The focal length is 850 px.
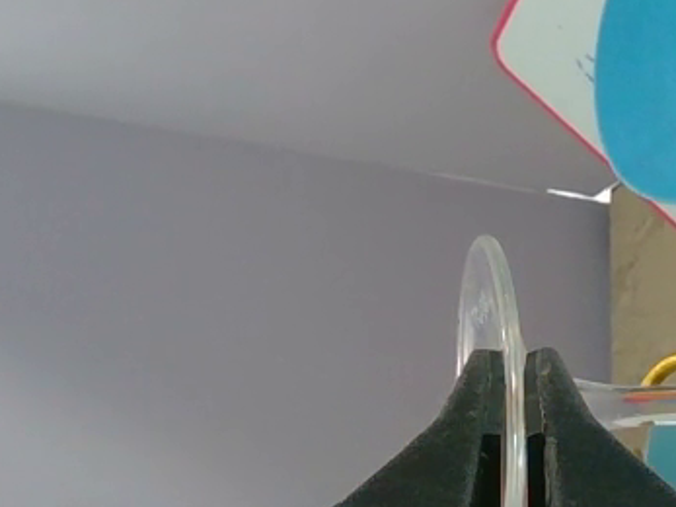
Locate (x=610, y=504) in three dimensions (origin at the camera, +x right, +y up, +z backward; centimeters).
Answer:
(2.6, -2.4, -7.6)

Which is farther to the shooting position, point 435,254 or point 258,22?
point 435,254

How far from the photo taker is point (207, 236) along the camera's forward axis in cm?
96.2

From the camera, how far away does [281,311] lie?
951 mm

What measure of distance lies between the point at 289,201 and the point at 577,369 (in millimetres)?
386

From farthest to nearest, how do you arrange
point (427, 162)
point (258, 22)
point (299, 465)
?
point (427, 162)
point (299, 465)
point (258, 22)

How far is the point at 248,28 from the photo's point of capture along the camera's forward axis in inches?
30.00

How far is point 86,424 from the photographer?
891mm

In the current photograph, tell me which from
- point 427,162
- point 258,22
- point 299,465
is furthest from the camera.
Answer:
point 427,162

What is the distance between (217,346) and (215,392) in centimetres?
4.9

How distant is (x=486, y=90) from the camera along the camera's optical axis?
0.816 meters

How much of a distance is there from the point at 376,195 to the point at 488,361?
2.884ft

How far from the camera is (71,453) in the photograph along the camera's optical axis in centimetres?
88.0

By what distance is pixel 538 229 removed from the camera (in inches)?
40.30

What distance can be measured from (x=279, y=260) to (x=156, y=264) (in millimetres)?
125

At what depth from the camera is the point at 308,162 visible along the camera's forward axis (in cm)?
100.4

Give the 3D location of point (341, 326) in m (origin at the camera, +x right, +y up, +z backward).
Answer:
(0.008, -0.081, -0.955)

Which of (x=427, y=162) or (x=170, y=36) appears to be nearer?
(x=170, y=36)

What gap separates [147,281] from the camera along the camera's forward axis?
93.9 cm

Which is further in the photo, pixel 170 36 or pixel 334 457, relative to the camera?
pixel 334 457

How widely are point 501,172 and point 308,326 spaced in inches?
11.35

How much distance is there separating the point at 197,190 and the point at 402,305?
0.835ft

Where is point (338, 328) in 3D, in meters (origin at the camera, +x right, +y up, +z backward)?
(0.003, -0.083, -0.953)
